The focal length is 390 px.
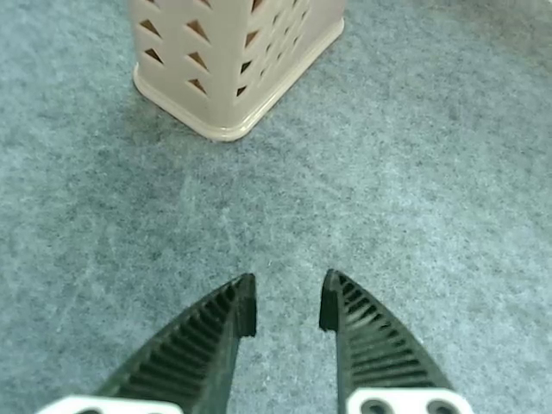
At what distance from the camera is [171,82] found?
19.2 centimetres

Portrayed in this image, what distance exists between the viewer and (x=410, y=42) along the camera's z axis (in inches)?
10.94

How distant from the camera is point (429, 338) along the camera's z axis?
0.183m

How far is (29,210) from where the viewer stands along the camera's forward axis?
171 millimetres

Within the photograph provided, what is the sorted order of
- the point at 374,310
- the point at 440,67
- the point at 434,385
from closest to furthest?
1. the point at 434,385
2. the point at 374,310
3. the point at 440,67

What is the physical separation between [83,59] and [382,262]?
0.192m

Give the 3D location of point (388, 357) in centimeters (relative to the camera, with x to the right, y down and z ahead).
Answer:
(2.2, 3.2, 8.3)

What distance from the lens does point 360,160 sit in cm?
22.1

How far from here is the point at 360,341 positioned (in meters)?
0.089

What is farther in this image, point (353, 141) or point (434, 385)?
point (353, 141)

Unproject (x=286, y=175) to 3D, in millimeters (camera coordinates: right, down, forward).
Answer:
(0, -17, 206)

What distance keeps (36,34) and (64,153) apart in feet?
0.265

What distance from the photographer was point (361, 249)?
0.642ft

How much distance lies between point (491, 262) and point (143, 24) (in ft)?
0.683

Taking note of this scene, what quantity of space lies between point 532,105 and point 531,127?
22 millimetres

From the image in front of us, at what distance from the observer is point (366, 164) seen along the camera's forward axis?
220 mm

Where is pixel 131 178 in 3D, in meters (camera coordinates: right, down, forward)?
(-0.074, -0.014, 0.187)

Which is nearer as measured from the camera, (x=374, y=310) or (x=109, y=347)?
(x=374, y=310)

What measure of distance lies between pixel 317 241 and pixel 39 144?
0.463 feet

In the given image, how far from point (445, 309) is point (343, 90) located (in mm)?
140

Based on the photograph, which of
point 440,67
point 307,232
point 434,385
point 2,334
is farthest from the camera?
point 440,67

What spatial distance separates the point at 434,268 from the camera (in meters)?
0.200

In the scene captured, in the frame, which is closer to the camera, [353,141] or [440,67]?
[353,141]
